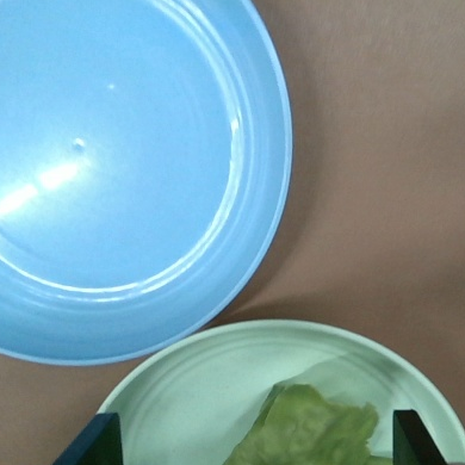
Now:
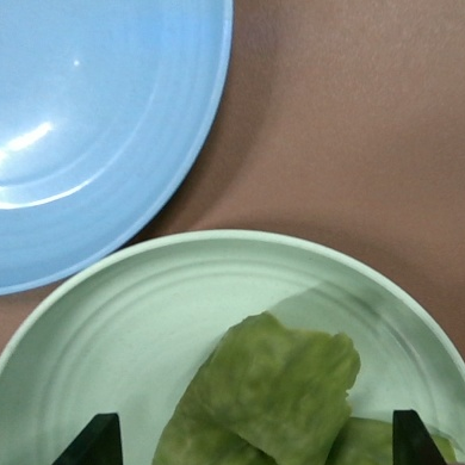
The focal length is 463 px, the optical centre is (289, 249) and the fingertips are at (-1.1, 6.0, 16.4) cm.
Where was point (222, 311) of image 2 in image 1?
[268, 372]
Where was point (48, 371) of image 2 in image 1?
[128, 416]
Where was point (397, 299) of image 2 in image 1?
[408, 372]
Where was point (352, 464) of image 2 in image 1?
out of view
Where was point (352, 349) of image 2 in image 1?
[374, 412]
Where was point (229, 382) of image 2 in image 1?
[280, 438]
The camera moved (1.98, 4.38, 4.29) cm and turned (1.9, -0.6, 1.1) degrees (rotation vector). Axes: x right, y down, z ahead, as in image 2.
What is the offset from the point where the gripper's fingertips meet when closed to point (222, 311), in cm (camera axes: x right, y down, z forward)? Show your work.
Match in image 1: (268, 372)
Lens distortion: small
With the camera's turn undone = (268, 372) rotated by (-1.9, 0.6, -1.1) degrees = (275, 389)
Shift in y = 389 - 311 = 78 px
Pixels from centre = 389 - 249 = 140 px
Depth = (focal length · move down - pixels from centre · move ahead) / shift = (463 · 4.38 - 140 · 4.29) / 78 = (2027.94 - 600.6) / 78 = 1427.34 / 78 = 18.3 cm
Right of the camera = (x - centre x) · depth / focal length = (222 - 289) · 18.3 / 463 = -2.6 cm
Down from the camera = (y - centre y) · depth / focal length = (311 - 249) · 18.3 / 463 = 2.5 cm
Offset = (right, down, depth) - fingertips = (-2.6, 2.5, 18.3) - (-1.1, 6.0, 16.4) = (-1.5, -3.5, 1.9) cm
Would the fingertips close on that exact spot? no
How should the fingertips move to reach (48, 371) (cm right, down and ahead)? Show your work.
Match in image 1: (128, 416)
Lens distortion: small
With the camera's turn undone = (128, 416) rotated by (-1.9, 0.6, -1.1) degrees = (135, 436)
Shift in x = 135 - 48 = 87 px
Pixels from centre = 135 - 289 = -154 px
Depth = (focal length · move right - pixels from centre · move ahead) / shift = (463 · 1.98 - (-154) · 4.29) / 87 = (916.74 - (-660.66)) / 87 = 1577.4 / 87 = 18.1 cm
Right of the camera = (x - centre x) · depth / focal length = (48 - 289) · 18.1 / 463 = -9.4 cm
Down from the camera = (y - centre y) · depth / focal length = (371 - 249) · 18.1 / 463 = 4.8 cm
Offset = (right, down, depth) - fingertips = (-9.4, 4.8, 18.1) - (-1.1, 6.0, 16.4) = (-8.3, -1.2, 1.7) cm
Would the fingertips close on that exact spot? no
